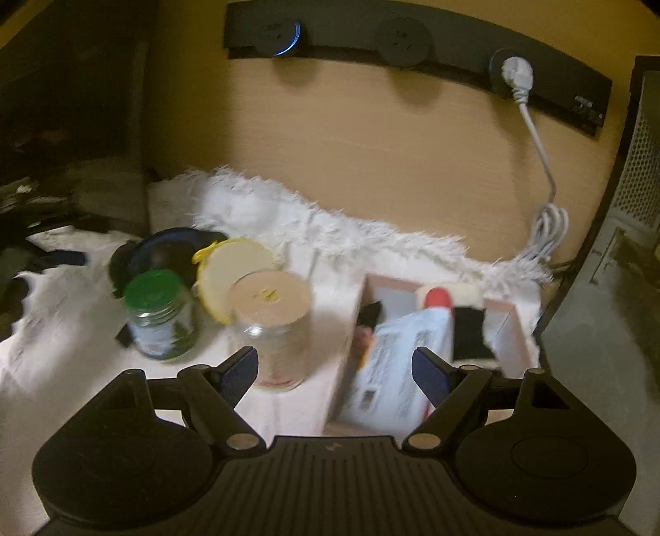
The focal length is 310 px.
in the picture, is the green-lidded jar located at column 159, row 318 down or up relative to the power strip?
Down
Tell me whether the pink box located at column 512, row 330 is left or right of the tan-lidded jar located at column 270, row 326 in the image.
Right
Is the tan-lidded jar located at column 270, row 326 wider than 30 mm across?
Yes
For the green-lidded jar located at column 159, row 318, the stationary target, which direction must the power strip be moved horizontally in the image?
Left
